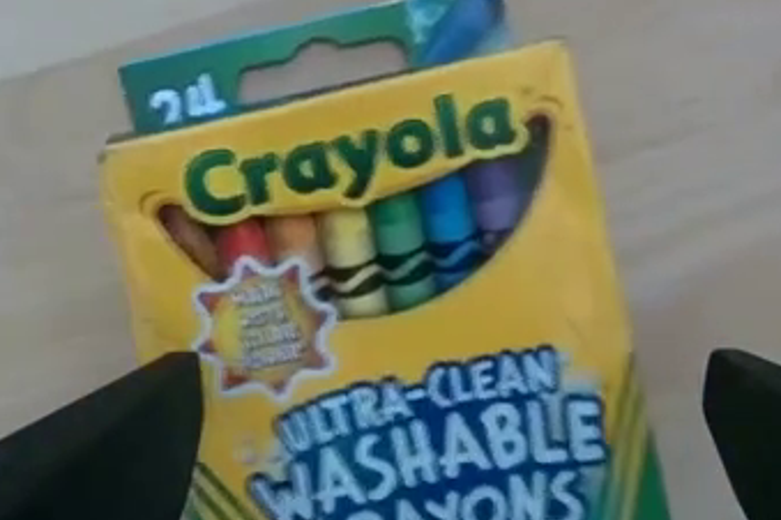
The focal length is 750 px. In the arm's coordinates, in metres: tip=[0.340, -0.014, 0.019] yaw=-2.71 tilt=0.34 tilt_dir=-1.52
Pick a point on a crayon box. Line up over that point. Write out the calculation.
Crayon box: pixel (388, 366)
Going straight down, the gripper lands at: (459, 387)
Error right in the image: about -0.010 m
Error up in the image: about 0.004 m
Image right, in the arm's axes = (cos(yaw), sin(yaw)) = (cos(-2.71), sin(-2.71)) = (-0.908, -0.418)
Image up, in the arm's axes = (-sin(yaw), cos(yaw)) = (0.418, -0.908)
Move = error right * image right + error up * image up = -0.010 * (-0.908, -0.418) + 0.004 * (0.418, -0.908) = (0.011, 0.001) m
New position = tip + move = (0.340, -0.014) + (0.011, 0.001) = (0.351, -0.013) m
Distance to move = sqrt(0.011^2 + 0.001^2) = 0.011 m
Lined up before moving (within 0.02 m)? 0.011 < 0.02, so yes
